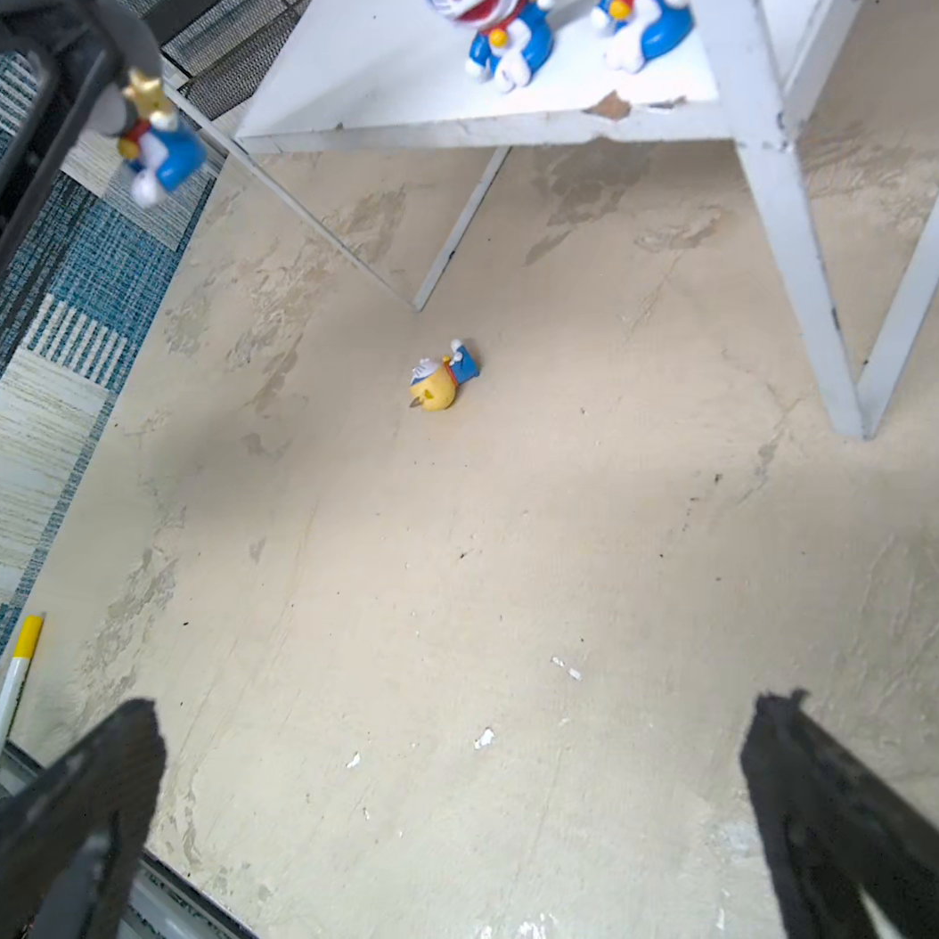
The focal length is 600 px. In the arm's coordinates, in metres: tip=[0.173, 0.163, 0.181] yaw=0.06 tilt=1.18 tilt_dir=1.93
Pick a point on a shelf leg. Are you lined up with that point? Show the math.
Shelf leg: pixel (455, 235)
Going straight down, the gripper lands at: (736, 797)
Error right in the picture ≈ -0.106 m
Error up in the picture ≈ 0.333 m
Picture right, in the arm's axes = (cos(yaw), sin(yaw)) = (cos(0.06), sin(0.06)) = (0.998, 0.060)
Picture up, in the arm's axes = (-sin(yaw), cos(yaw)) = (-0.060, 0.998)
Move = error right × picture right + error up × picture up = -0.106 × (0.998, 0.060) + 0.333 × (-0.060, 0.998) = (-0.126, 0.326) m
Target = tip + move = (0.173, 0.163) + (-0.126, 0.326) = (0.047, 0.489) m
Distance to move = √((-0.126)² + 0.326²) = 0.350 m
Lined up (within 0.02 m)? 0.350 ≥ 0.02, so no
